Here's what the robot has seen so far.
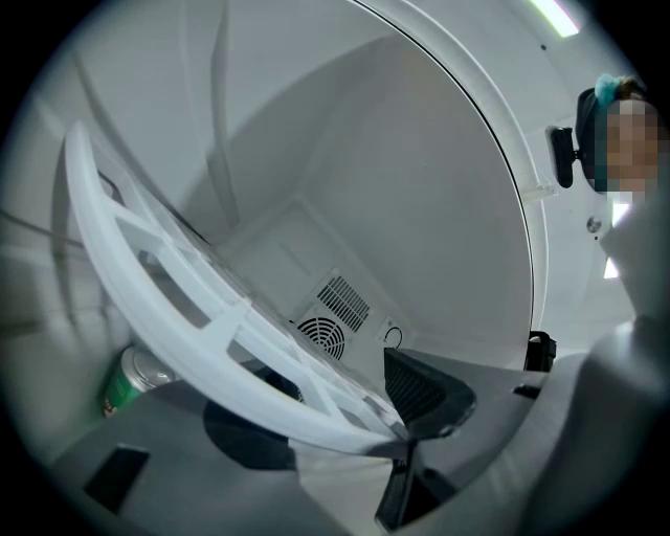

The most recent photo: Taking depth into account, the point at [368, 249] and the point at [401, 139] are 0.137 m apart.
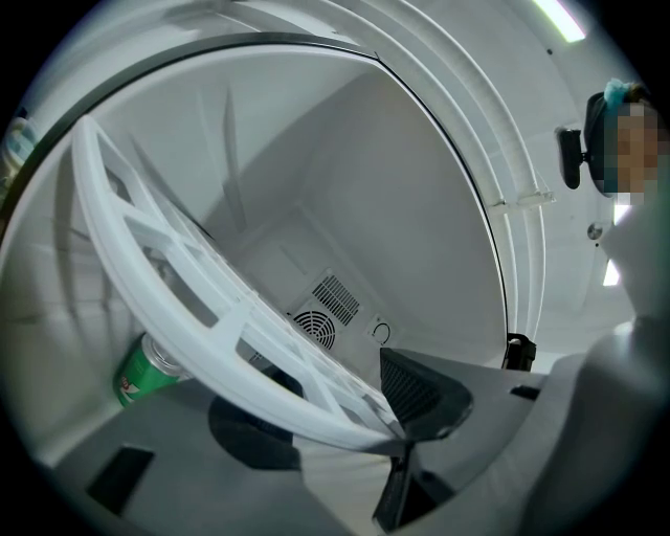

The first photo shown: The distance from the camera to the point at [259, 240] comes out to 0.182 m.
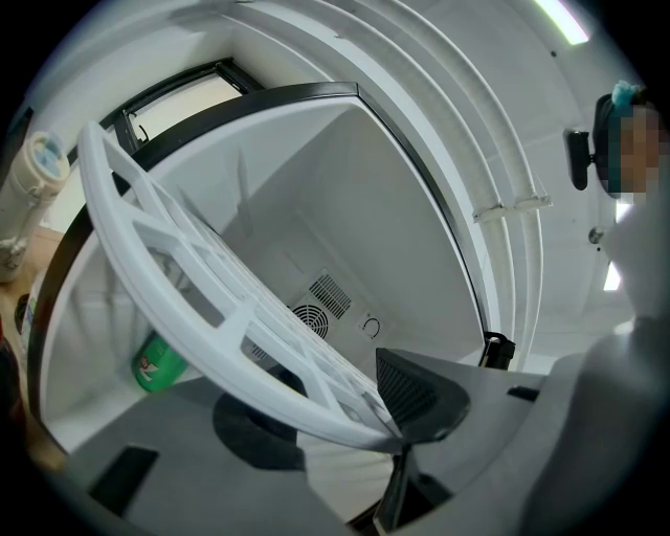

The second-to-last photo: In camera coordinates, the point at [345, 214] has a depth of 0.192 m.
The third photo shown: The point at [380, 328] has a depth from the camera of 0.341 m.
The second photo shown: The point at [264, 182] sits 0.118 m from the camera.
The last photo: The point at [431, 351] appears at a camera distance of 0.245 m.
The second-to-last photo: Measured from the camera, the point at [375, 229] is 0.180 m away.
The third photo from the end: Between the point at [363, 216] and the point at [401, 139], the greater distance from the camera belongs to the point at [363, 216].
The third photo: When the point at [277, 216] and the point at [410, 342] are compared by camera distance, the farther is the point at [410, 342].
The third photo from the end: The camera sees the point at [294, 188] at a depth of 0.181 m.
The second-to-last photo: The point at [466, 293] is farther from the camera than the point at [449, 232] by 0.028 m.
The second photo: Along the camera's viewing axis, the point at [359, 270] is 0.271 m out.
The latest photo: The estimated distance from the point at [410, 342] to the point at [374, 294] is 0.127 m.
